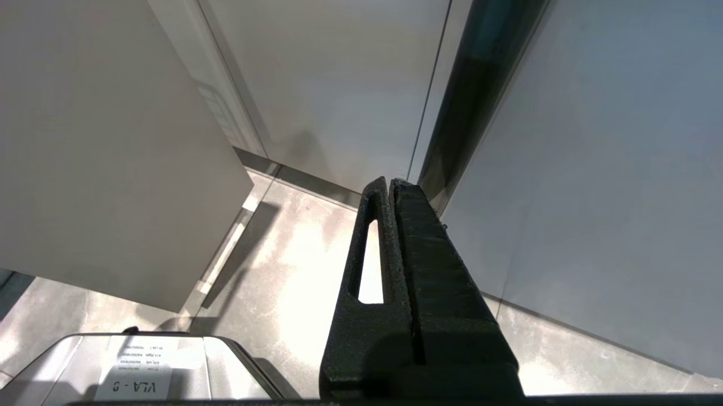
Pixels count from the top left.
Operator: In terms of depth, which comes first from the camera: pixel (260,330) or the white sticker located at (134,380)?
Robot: The white sticker located at (134,380).
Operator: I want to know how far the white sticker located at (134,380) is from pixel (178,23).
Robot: 50.1 centimetres.
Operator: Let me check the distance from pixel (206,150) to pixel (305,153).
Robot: 18.7 centimetres.
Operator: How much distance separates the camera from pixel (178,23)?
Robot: 51.3 centimetres.
